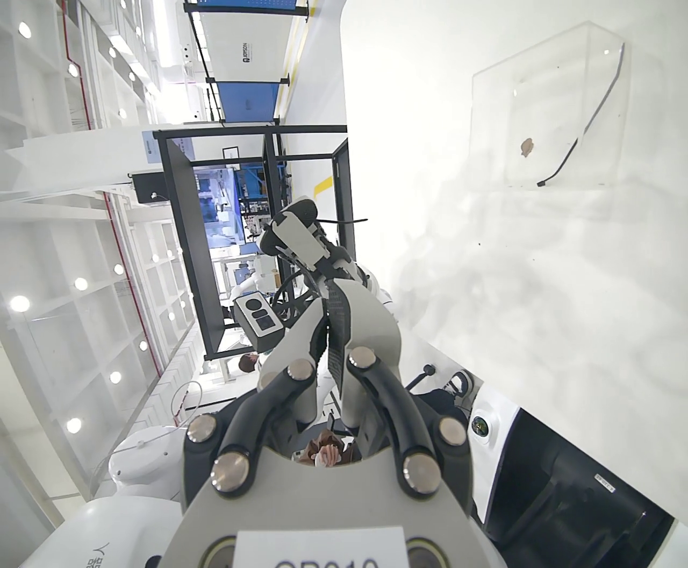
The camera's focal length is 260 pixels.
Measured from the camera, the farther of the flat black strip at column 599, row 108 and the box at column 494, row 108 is the box.
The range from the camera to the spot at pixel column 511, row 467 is 51.5 centimetres.
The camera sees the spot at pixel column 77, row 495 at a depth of 249.7 centimetres.
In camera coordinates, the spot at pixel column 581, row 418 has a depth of 20.0 centimetres.
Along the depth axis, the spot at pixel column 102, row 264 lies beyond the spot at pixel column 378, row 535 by 366.8 centimetres.
